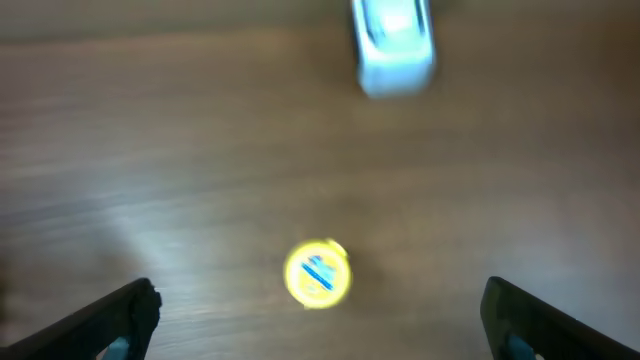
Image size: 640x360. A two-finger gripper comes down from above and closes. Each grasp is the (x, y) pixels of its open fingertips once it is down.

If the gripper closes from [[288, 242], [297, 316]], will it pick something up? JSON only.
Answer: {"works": true}

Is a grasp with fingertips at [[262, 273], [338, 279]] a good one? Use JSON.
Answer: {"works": false, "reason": "finger_hits_object"}

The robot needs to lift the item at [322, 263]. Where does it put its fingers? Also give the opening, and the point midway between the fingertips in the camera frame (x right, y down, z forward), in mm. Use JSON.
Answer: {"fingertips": [[289, 246], [347, 304]], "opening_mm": 75, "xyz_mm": [-3, 88, 301]}

